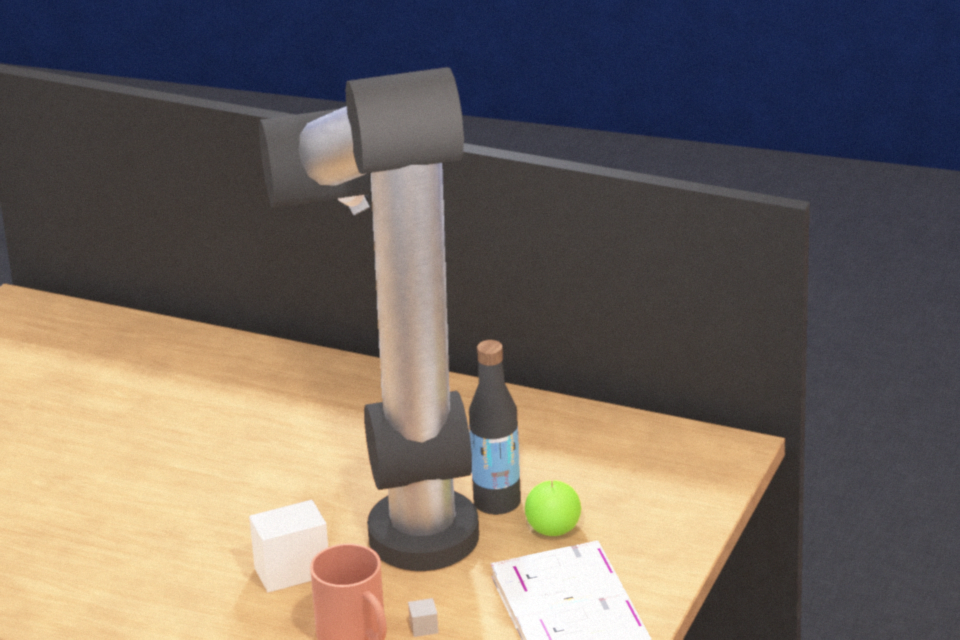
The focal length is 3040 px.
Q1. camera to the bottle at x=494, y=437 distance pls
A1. 3.71 m

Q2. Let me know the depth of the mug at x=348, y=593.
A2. 3.52 m

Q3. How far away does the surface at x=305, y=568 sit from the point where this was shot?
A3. 3.67 m

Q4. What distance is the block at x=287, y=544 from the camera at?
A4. 3.64 m

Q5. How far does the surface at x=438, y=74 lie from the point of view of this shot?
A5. 3.34 m

